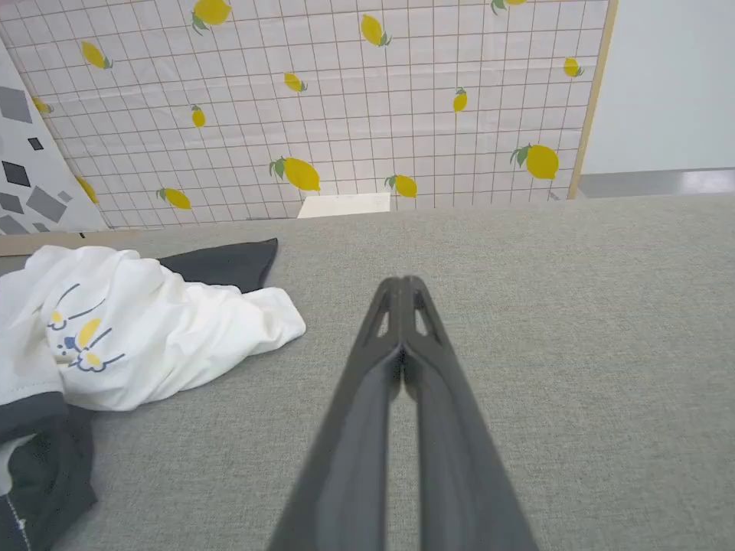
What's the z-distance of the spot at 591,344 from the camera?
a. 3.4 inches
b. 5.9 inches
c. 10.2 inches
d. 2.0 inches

c

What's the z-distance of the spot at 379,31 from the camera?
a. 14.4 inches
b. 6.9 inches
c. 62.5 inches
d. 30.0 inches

d

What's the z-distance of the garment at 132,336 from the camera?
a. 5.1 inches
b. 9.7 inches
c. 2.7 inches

b

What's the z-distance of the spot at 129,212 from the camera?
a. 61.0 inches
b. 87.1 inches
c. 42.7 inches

c

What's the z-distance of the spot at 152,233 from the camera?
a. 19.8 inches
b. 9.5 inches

a

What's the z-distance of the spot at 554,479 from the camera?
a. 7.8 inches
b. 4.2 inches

a

